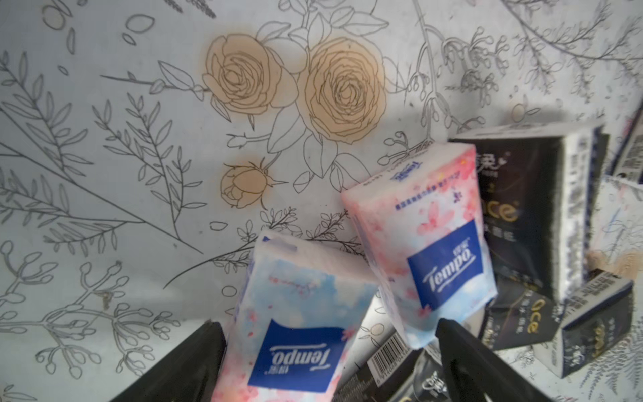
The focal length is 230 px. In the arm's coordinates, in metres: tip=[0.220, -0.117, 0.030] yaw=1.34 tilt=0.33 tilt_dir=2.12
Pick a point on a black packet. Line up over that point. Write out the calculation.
Black packet: at (523, 316)
Spot straight below the gripper: (325, 330)
Gap right in the picture ≈ 0.112 m
Gap up in the picture ≈ -0.015 m (measured parallel to the ground, though from here the point appears above the landing spot)
Picture right, in the arm's axes = (cos(yaw), sin(yaw)) = (cos(1.34), sin(1.34)) = (0.229, 0.973)
Picture up, in the arm's axes = (-sin(yaw), cos(yaw)) = (-0.973, 0.229)
Move = gap right × picture right + gap up × picture up = 0.112 × (0.229, 0.973) + (-0.015) × (-0.973, 0.229) = (0.040, 0.106) m
New position = tip + move = (0.220, -0.117) + (0.040, 0.106) = (0.260, -0.011) m
Distance to move = √(0.040² + 0.106²) = 0.113 m
Already lined up (within 0.02 m)? 0.113 ≥ 0.02, so no
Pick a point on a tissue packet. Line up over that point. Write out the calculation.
Tissue packet: at (311, 285)
Spot straight below the gripper: (325, 330)
Gap right in the picture ≈ -0.007 m
Gap up in the picture ≈ 0.024 m
Picture right, in the arm's axes = (cos(yaw), sin(yaw)) = (cos(1.34), sin(1.34)) = (0.229, 0.973)
Picture up, in the arm's axes = (-sin(yaw), cos(yaw)) = (-0.973, 0.229)
Move = gap right × picture right + gap up × picture up = -0.007 × (0.229, 0.973) + 0.024 × (-0.973, 0.229) = (-0.025, -0.001) m
New position = tip + move = (0.220, -0.117) + (-0.025, -0.001) = (0.195, -0.118) m
Distance to move = √((-0.025)² + (-0.001)²) = 0.025 m
Already lined up (within 0.02 m)? 0.025 ≥ 0.02, so no
